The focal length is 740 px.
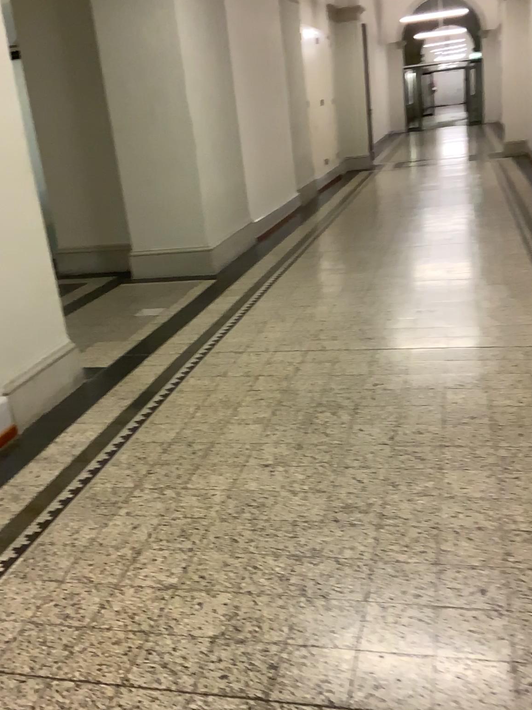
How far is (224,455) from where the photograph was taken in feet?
10.4

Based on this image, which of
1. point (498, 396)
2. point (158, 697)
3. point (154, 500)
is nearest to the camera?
point (158, 697)

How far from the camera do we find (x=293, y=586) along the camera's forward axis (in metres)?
2.27

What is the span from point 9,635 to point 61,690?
0.32 metres

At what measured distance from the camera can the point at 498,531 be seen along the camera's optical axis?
242cm

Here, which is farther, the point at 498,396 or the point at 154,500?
the point at 498,396

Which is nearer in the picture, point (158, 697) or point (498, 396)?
point (158, 697)

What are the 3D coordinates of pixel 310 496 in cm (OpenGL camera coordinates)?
(17, -53, -277)

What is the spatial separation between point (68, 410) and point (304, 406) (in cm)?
124

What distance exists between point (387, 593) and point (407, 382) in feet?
5.40

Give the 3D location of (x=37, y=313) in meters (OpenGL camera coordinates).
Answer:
(-1.19, 0.22, -3.84)

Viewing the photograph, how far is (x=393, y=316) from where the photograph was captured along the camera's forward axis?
472 cm

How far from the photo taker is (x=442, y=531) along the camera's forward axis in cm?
246

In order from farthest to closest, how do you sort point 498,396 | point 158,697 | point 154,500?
point 498,396 → point 154,500 → point 158,697

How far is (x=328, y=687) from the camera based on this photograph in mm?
1882

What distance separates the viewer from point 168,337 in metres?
4.86

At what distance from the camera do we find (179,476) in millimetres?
3044

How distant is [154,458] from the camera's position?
322 centimetres

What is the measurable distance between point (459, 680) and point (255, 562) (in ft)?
2.54

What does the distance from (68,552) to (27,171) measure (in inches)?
81.3

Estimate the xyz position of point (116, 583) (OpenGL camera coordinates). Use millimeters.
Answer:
(-476, -728, -2387)

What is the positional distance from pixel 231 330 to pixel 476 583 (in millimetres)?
2919
